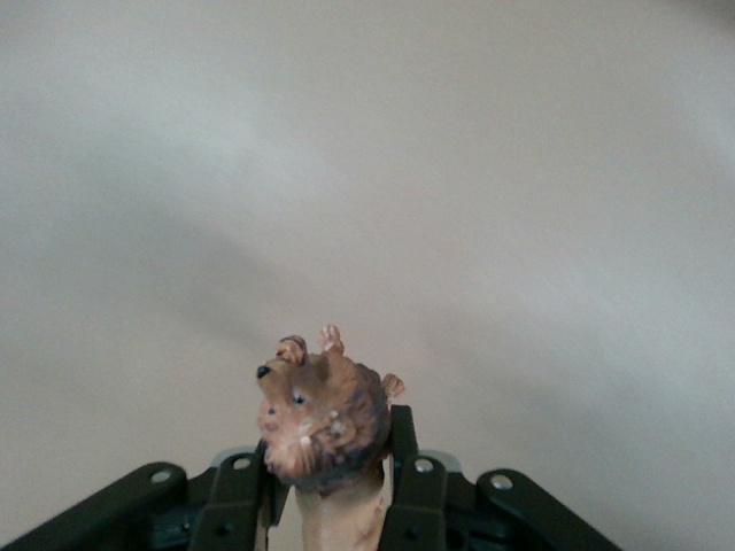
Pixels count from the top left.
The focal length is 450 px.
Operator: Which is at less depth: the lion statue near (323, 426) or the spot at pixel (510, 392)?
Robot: the lion statue near (323, 426)
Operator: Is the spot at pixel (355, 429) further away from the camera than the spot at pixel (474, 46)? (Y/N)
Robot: N
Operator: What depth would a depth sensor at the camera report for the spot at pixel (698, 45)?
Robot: 13.1 in
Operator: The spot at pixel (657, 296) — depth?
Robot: 13.8 in
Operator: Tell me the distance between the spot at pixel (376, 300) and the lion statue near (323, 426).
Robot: 10.4 in
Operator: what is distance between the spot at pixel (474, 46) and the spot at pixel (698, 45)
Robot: 6.6 in
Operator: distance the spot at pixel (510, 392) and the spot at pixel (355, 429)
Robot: 11.5 in
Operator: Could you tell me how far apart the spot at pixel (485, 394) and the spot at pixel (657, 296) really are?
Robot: 6.2 in
